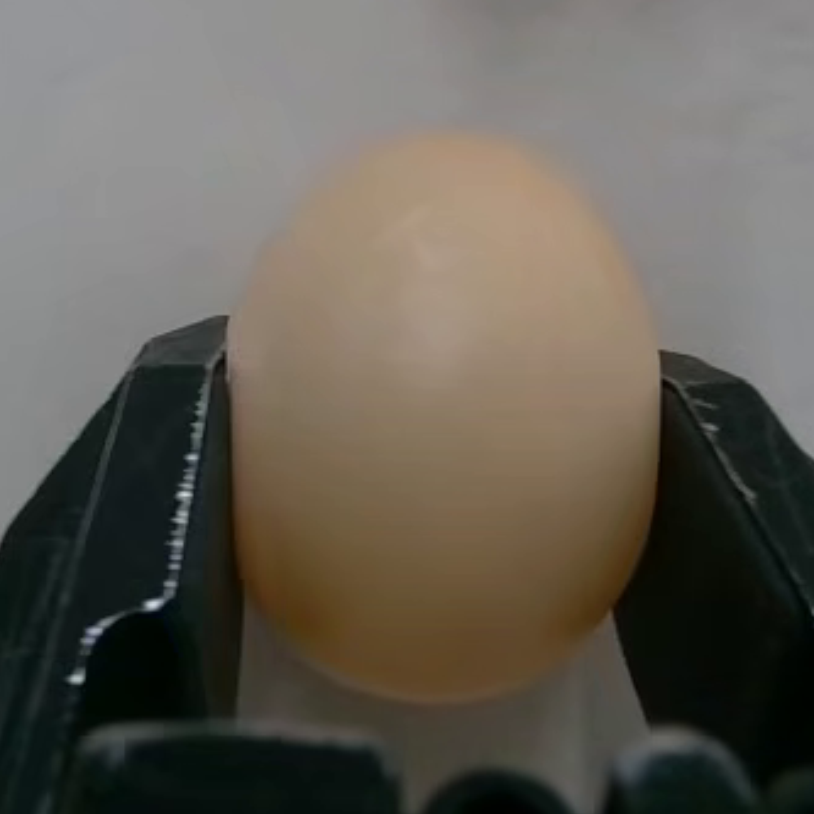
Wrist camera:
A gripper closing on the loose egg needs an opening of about 3.3 centimetres.
